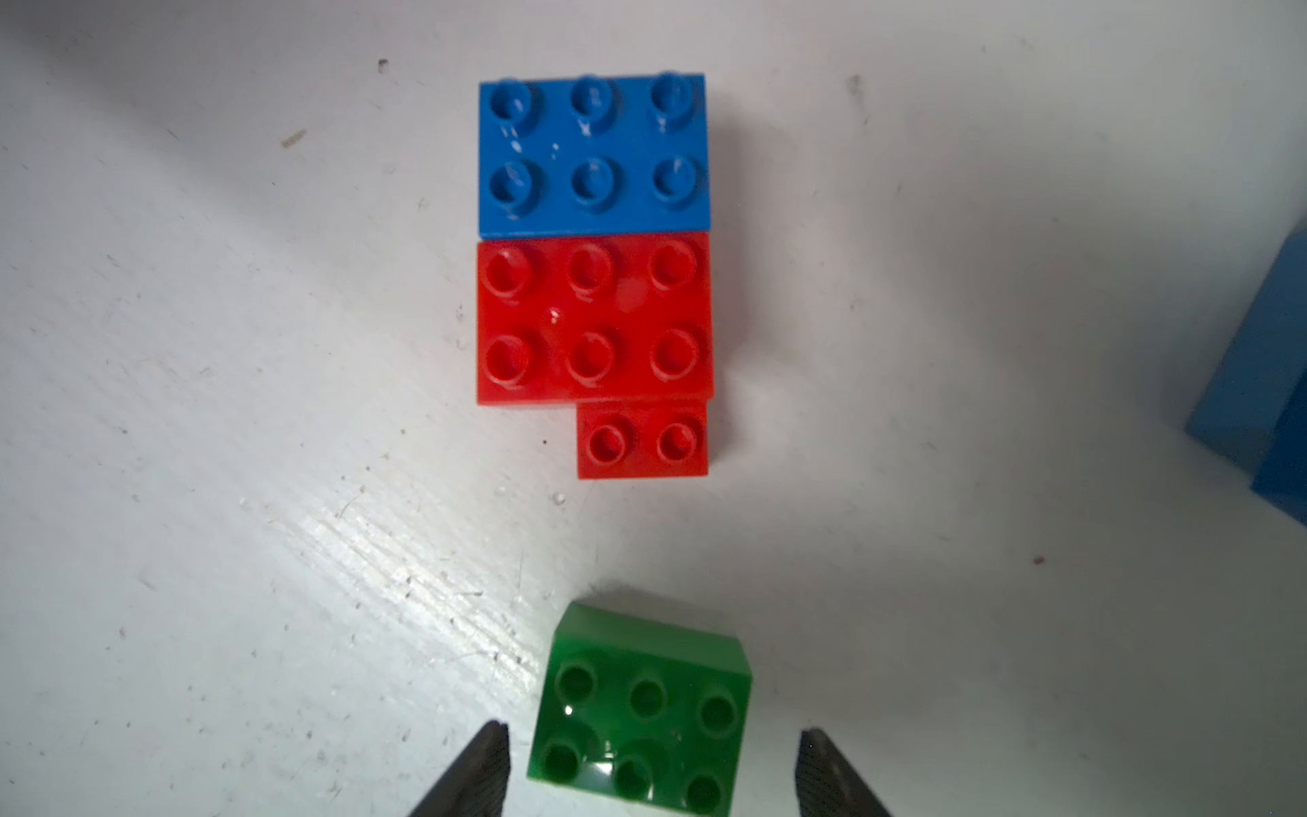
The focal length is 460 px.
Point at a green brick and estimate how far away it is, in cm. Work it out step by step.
Location: (647, 687)
Edge pixels: (544, 689), (742, 731)
Span in the image = √((742 − 544)² + (731 − 689)²) = 202 px
Physical span ≈ 4.3 cm
Depth = focal length × physical span / span in the image = 460 × 4.3 / 202 = 9.8 cm
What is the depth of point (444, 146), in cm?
11.4
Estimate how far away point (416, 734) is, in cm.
12.6
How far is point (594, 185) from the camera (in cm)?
9.4
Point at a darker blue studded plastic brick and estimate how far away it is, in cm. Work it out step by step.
Location: (592, 146)
Edge pixels: (479, 160), (706, 151)
Span in the image = √((706 − 479)² + (160 − 151)²) = 227 px
Physical span ≈ 4.7 cm
Depth = focal length × physical span / span in the image = 460 × 4.7 / 227 = 9.5 cm
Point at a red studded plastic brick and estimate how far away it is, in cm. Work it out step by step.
Location: (596, 308)
Edge pixels: (478, 321), (711, 321)
Span in the image = 711 − 478 = 233 px
Physical span ≈ 4.9 cm
Depth = focal length × physical span / span in the image = 460 × 4.9 / 233 = 9.7 cm
